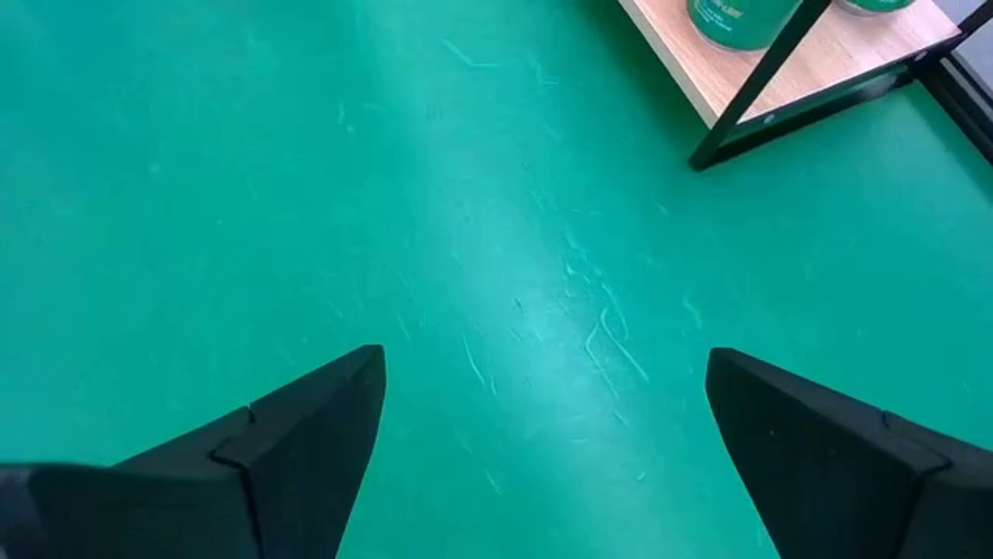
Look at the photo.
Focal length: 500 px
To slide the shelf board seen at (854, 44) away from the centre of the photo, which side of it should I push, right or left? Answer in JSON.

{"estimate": "left"}

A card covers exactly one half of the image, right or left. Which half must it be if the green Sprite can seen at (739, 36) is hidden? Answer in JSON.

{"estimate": "right"}

